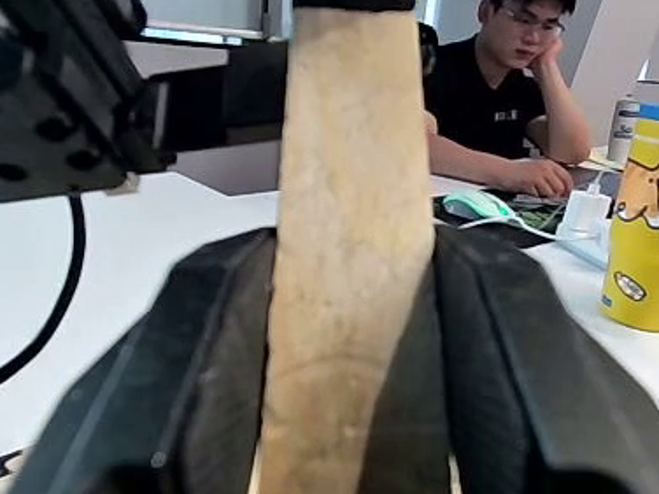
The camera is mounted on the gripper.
1. which one is more distant the spot at 86,155 or the spot at 304,396
The spot at 86,155
2. Estimate the camera's range to the spot at 195,298.
69 mm
3. Which is the closer of the two, the spot at 325,151 or the spot at 37,81?
The spot at 325,151
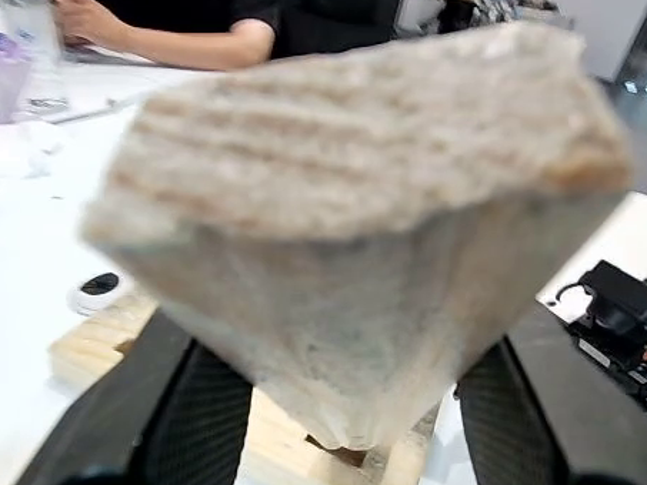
4. which one is more distant the spot at 270,361 or the spot at 127,72
The spot at 127,72
5. Estimate the camera's range to the spot at 254,244.
45 mm
6. Which is the closer of the two, the spot at 233,331 or the spot at 74,166?
The spot at 233,331
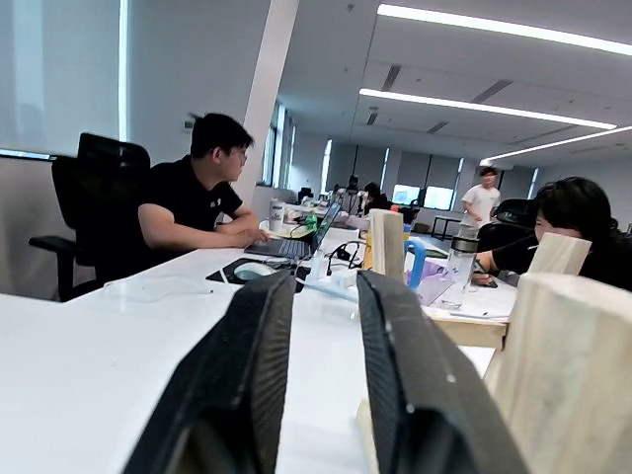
7. which one is more distant the spot at 175,278 or the spot at 539,219
The spot at 539,219
8. Estimate the camera's range to the spot at 185,276.
740 mm
9. Which is the closer of the two, the spot at 372,281 or the spot at 465,278?
The spot at 372,281
